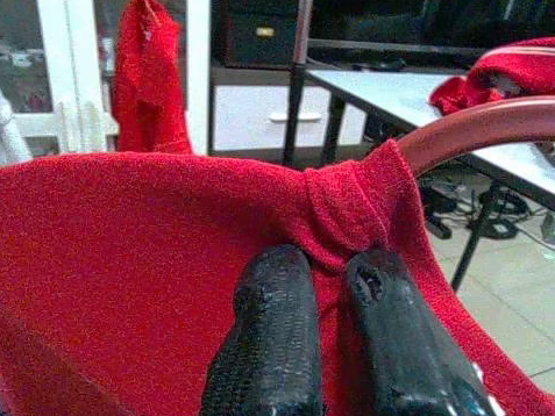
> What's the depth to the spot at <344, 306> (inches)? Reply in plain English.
The spot at <344, 306> has a depth from the camera of 3.3 inches.
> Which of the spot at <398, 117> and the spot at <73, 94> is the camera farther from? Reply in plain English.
From the camera's viewpoint, the farther of the spot at <398, 117> and the spot at <73, 94> is the spot at <73, 94>.
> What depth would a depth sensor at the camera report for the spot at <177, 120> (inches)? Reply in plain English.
The depth of the spot at <177, 120> is 29.7 inches.
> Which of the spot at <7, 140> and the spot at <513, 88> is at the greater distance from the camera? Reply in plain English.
Of the spot at <7, 140> and the spot at <513, 88>, the more remote from the camera is the spot at <513, 88>.
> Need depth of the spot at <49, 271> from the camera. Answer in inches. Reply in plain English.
From the viewpoint of this photo, the spot at <49, 271> is 4.7 inches away.
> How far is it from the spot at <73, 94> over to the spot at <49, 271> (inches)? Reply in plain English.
The segment joining the spot at <73, 94> and the spot at <49, 271> has a length of 51.0 inches.
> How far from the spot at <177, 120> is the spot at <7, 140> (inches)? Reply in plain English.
The actual distance between the spot at <7, 140> and the spot at <177, 120> is close to 9.4 inches.
